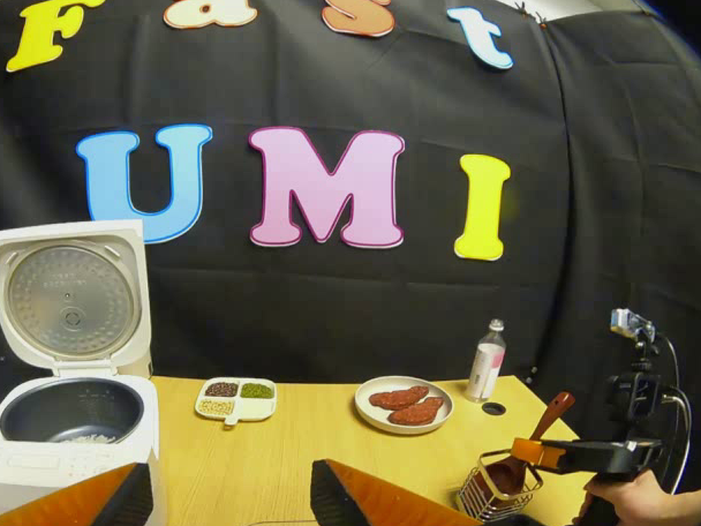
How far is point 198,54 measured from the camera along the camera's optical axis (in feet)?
2.308

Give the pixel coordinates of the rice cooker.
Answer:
(60, 419)

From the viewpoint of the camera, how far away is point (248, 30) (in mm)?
718

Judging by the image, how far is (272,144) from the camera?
77.9cm

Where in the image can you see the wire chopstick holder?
(488,488)

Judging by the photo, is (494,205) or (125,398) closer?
(125,398)

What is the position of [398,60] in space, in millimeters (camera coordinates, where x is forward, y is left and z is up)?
(802, -170, 569)

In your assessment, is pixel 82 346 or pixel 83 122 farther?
pixel 83 122

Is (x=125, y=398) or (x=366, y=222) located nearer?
(x=125, y=398)

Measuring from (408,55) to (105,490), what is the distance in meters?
1.032

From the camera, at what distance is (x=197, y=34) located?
691 mm

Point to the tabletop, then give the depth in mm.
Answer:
(236, 478), 441 mm

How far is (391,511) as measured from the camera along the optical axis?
0.308ft

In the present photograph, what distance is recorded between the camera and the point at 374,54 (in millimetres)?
789

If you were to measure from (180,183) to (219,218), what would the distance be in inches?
5.04

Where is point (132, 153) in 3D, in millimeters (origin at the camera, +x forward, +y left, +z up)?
(697, 469, 299)

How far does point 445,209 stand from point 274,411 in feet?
2.117

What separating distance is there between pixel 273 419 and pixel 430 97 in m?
0.897

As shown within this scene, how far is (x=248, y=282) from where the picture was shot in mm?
814

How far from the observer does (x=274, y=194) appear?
2.615 ft
